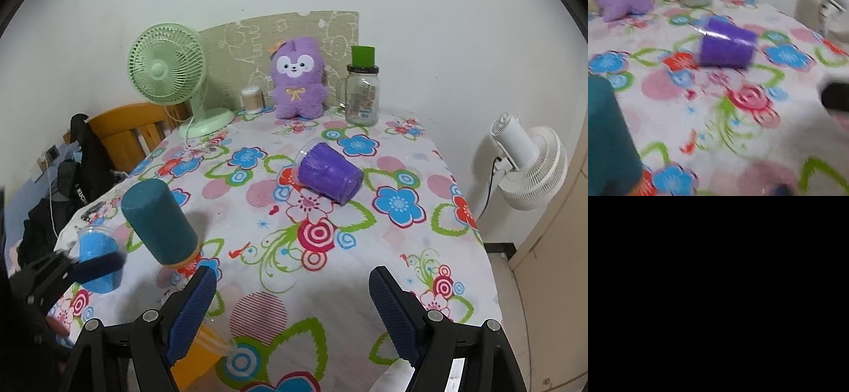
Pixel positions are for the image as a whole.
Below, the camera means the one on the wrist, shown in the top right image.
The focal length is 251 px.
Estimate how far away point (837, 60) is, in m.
0.357
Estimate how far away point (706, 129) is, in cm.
26.5
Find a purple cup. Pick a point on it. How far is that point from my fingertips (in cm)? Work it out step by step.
Where the fingertips would meet: pixel (695, 183), depth: about 13.1 cm
Purple cup: pixel (726, 47), depth: about 31.1 cm
Forward = object depth - fingertip depth = 31.1 - 13.1 = 18.0 cm
Right of the fingertips: about 3.9 cm
Down from the fingertips: about -12.5 cm
Total distance = sqrt(forward^2 + right^2 + down^2) = sqrt(18.0^2 + 3.9^2 + (-12.5)^2) = 22.3 cm
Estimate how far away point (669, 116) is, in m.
0.282
